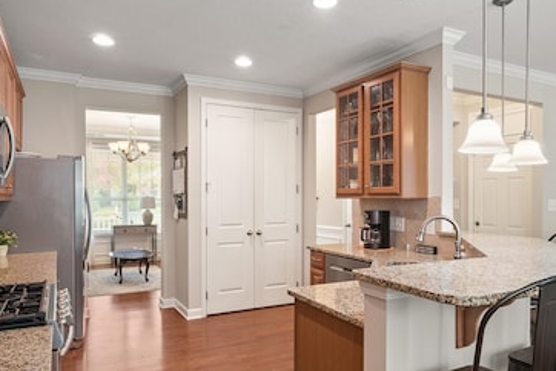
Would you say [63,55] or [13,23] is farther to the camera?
[63,55]

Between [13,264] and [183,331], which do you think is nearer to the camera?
[13,264]

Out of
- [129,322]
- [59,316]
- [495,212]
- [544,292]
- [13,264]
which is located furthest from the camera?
[495,212]

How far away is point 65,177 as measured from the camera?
3630 mm

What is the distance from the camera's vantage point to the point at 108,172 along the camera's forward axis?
8085mm

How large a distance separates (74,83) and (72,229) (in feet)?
5.71

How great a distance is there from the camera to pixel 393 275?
1.45 meters

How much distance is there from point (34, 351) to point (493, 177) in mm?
5396

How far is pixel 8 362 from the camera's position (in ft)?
3.82

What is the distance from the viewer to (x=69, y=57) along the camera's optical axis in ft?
13.0

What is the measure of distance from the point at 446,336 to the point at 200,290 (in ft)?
11.1

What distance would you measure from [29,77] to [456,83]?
4.09 meters

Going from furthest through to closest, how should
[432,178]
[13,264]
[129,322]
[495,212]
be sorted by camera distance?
[495,212] > [129,322] > [432,178] > [13,264]

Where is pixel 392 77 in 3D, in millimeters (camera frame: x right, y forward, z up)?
(933, 3566, 879)

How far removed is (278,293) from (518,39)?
3.49 meters

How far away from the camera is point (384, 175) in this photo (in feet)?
12.1

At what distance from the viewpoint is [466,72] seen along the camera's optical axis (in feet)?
13.0

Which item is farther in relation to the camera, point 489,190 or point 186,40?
point 489,190

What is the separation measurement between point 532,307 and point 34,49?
409 cm

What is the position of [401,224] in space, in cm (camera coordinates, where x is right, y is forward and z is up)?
(111, 389, -35)

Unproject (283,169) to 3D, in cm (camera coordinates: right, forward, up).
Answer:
(7, 517, 19)

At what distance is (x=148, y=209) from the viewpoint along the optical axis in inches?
318

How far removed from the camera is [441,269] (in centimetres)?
160
